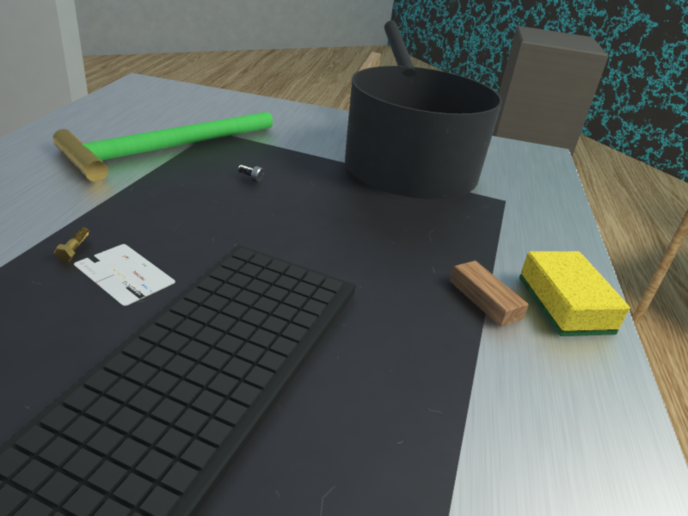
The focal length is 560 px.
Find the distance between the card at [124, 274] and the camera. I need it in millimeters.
That's 524 millimetres.
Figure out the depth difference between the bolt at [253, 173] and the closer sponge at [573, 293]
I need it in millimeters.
It's 181 millimetres farther away.
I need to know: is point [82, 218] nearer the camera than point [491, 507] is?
no
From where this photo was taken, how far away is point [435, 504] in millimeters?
It's about 362 millimetres away.
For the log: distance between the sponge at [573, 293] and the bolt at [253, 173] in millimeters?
It's about 399 millimetres.
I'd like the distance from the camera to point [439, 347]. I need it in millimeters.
Point [439, 347] sits about 490 millimetres away.
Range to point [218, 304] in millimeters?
478 millimetres, roughly.
